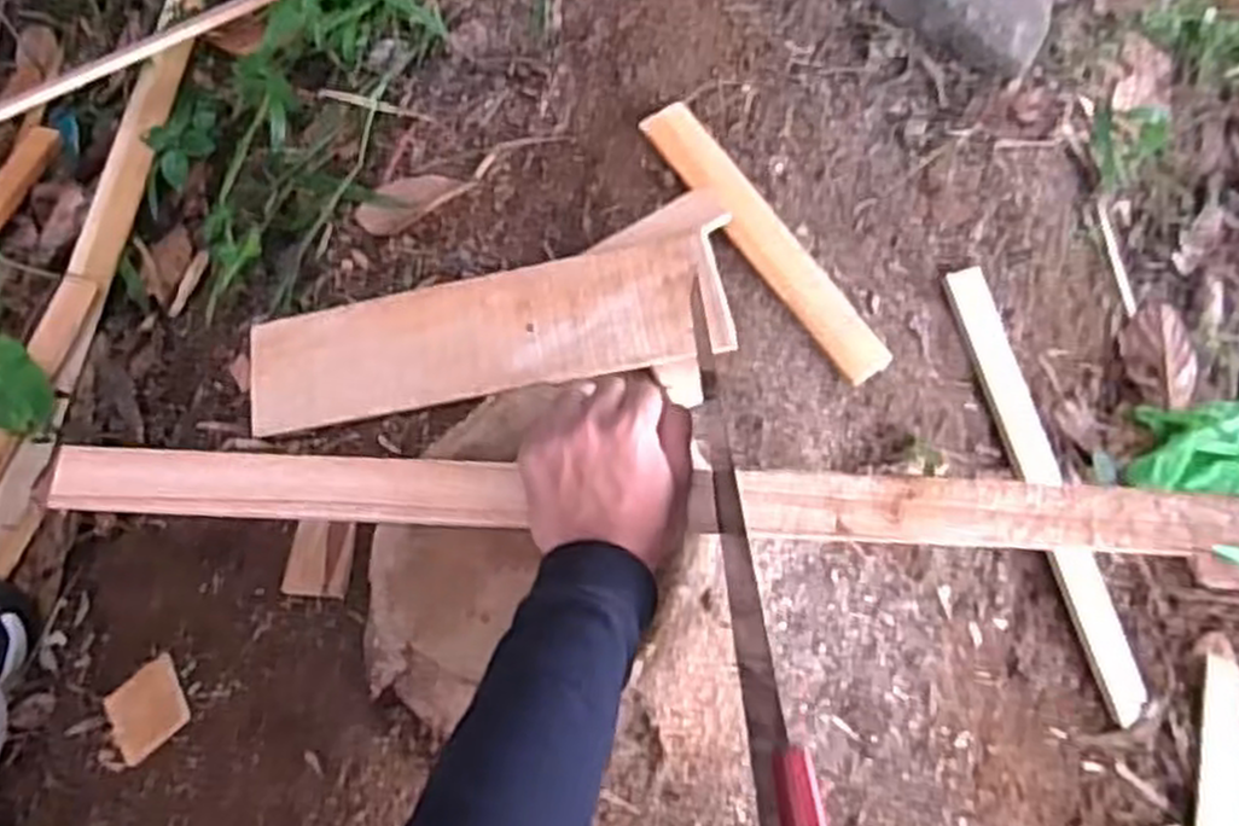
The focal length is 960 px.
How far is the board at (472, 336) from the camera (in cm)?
79.7
